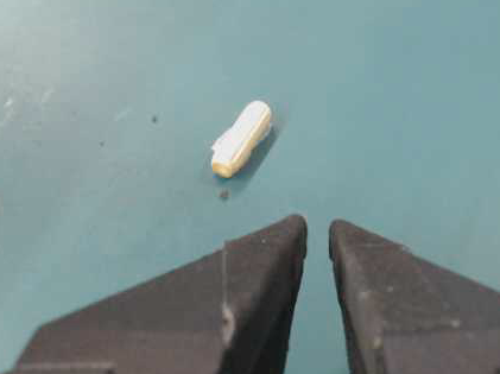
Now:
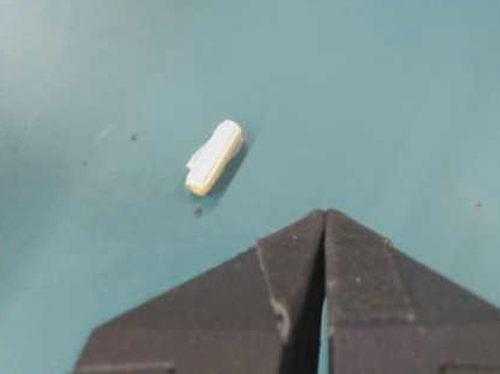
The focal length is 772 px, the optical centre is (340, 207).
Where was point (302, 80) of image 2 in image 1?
[332, 68]
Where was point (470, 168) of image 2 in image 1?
out of view
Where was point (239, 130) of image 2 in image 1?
[268, 111]
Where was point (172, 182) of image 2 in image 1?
[196, 163]
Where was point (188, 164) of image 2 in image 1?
[213, 145]
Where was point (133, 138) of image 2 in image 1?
[154, 119]
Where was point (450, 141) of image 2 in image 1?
[493, 130]
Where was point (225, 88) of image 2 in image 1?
[251, 75]
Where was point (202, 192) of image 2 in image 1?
[228, 174]
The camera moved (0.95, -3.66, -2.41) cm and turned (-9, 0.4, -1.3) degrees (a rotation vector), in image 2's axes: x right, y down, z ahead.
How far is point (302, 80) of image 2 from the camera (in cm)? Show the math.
Match in image 1: (332, 68)
Lens distortion: small
With the camera's turn undone = (332, 68) rotated by (9, -0.4, 1.3) degrees = (331, -62)
Disparity in y = -62 - 80 = -142 px
Pixels from centre = -62 - 207 = -269 px
Depth = (focal length * move down - pixels from centre * move ahead) / disparity = (772 * (-3.66) - (-269) * (-2.41)) / (-142) = (-2825.52 - 648.29) / (-142) = -3473.81 / (-142) = 24.5 cm
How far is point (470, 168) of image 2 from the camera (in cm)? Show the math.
Match in image 1: out of view, so can't triangulate
Estimated depth ≈ 24.6 cm
